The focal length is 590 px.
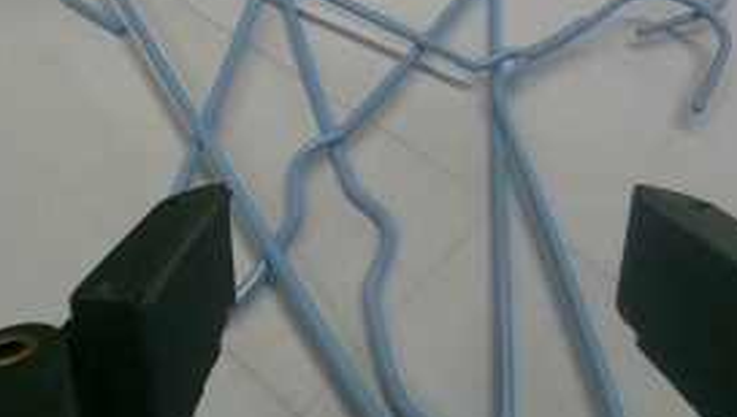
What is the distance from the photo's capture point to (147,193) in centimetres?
19.8

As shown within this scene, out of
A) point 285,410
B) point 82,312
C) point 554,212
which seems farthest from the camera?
point 554,212

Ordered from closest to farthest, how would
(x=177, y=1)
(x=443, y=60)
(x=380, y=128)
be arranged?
(x=380, y=128) → (x=443, y=60) → (x=177, y=1)

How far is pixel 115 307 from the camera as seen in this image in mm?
65

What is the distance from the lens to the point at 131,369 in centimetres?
6.7

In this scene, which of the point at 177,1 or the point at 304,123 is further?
the point at 177,1

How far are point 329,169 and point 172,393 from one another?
0.446 ft

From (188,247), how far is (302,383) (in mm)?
93

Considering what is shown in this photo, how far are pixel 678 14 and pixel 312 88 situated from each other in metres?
0.162

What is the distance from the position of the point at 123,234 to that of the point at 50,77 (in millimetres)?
86

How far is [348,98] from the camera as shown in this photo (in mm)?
223

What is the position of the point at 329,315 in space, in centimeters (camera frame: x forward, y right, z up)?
(17.4, -1.1, -3.1)

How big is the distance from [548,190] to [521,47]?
0.073 m

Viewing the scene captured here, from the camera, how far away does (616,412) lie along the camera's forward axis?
156 millimetres

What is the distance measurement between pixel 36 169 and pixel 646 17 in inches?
9.77

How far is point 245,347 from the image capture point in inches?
6.60

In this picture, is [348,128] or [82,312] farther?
[348,128]

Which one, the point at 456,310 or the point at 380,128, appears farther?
the point at 380,128

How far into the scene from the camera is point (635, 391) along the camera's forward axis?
16.0 cm

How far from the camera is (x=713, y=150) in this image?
208 mm

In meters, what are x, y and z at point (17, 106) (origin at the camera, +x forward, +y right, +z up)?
(0.221, -0.132, 0.038)

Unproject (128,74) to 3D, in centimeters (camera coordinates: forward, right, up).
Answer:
(23.1, -9.4, 5.3)

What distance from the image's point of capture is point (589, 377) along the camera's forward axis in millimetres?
162
